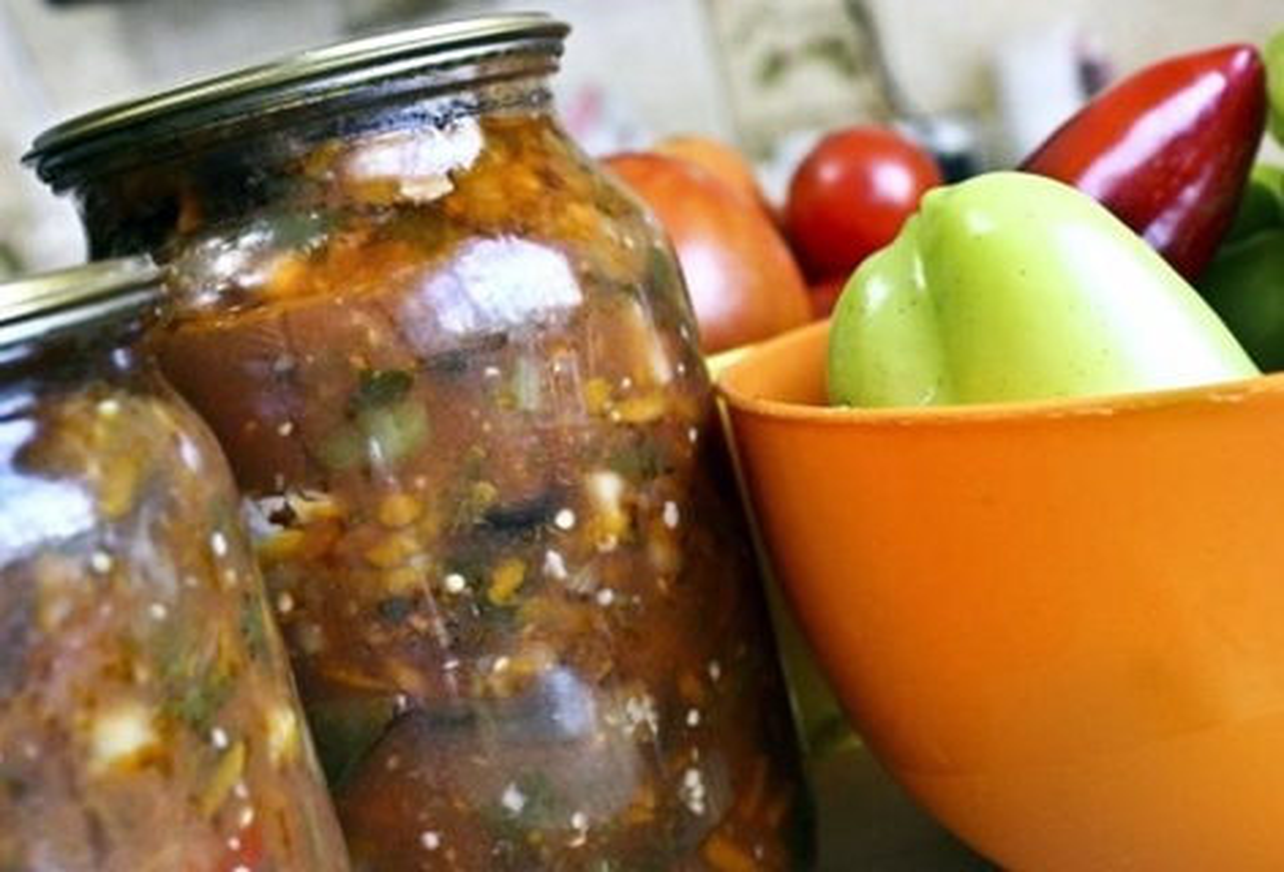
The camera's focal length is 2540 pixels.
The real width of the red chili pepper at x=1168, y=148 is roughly 4.5 cm.
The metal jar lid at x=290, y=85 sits 45.6 cm from the camera.
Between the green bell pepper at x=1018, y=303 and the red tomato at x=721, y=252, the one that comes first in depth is the green bell pepper.
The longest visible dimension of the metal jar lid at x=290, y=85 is 10.2 cm.
